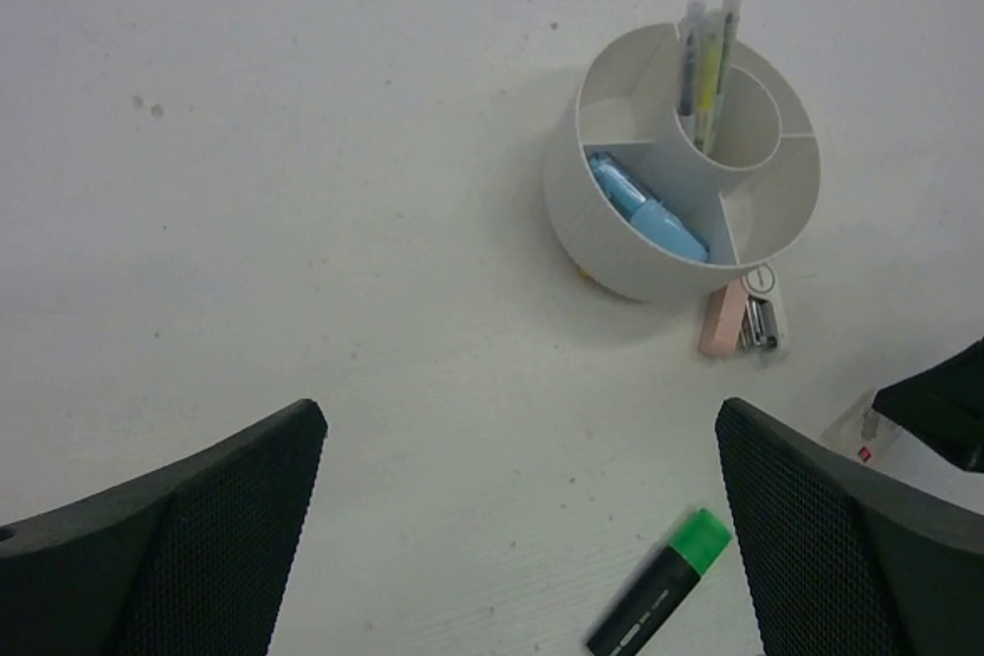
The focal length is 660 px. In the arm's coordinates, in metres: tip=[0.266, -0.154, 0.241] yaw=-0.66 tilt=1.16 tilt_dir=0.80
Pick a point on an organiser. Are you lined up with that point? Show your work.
Organiser: pixel (761, 201)
Going straight down, the gripper lands at: (422, 502)
Gap right in the picture ≈ 0.193 m
Gap up in the picture ≈ 0.183 m
Picture right, in the arm's axes = (cos(yaw), sin(yaw)) = (cos(-0.66), sin(-0.66)) = (0.790, -0.613)
Picture up, in the arm's axes = (-sin(yaw), cos(yaw)) = (0.613, 0.790)
Move = gap right × picture right + gap up × picture up = 0.193 × (0.790, -0.613) + 0.183 × (0.613, 0.790) = (0.265, 0.026) m
New position = tip + move = (0.266, -0.154) + (0.265, 0.026) = (0.531, -0.128) m
Length of the move = √(0.265² + 0.026²) = 0.266 m
Lined up (within 0.02 m)? 0.266 ≥ 0.02, so no
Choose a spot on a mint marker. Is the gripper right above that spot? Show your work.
Mint marker: pixel (670, 576)
Going straight down, the gripper lands at: (422, 502)
Gap right in the picture ≈ 0.140 m
Gap up in the picture ≈ -0.039 m
Picture right, in the arm's axes = (cos(yaw), sin(yaw)) = (cos(-0.66), sin(-0.66)) = (0.790, -0.613)
Picture up, in the arm's axes = (-sin(yaw), cos(yaw)) = (0.613, 0.790)
Move = gap right × picture right + gap up × picture up = 0.140 × (0.790, -0.613) + (-0.039) × (0.613, 0.790) = (0.087, -0.117) m
New position = tip + move = (0.266, -0.154) + (0.087, -0.117) = (0.353, -0.271) m
Length of the move = √(0.087² + (-0.117)²) = 0.146 m
Lined up (within 0.02 m)? 0.146 ≥ 0.02, so no
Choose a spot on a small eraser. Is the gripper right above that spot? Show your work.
Small eraser: pixel (727, 306)
Going straight down, the gripper lands at: (422, 502)
Gap right in the picture ≈ 0.182 m
Gap up in the picture ≈ 0.122 m
Picture right, in the arm's axes = (cos(yaw), sin(yaw)) = (cos(-0.66), sin(-0.66)) = (0.790, -0.613)
Picture up, in the arm's axes = (-sin(yaw), cos(yaw)) = (0.613, 0.790)
Move = gap right × picture right + gap up × picture up = 0.182 × (0.790, -0.613) + 0.122 × (0.613, 0.790) = (0.219, -0.015) m
New position = tip + move = (0.266, -0.154) + (0.219, -0.015) = (0.485, -0.169) m
Length of the move = √(0.219² + (-0.015)²) = 0.220 m
Lined up (within 0.02 m)? 0.220 ≥ 0.02, so no
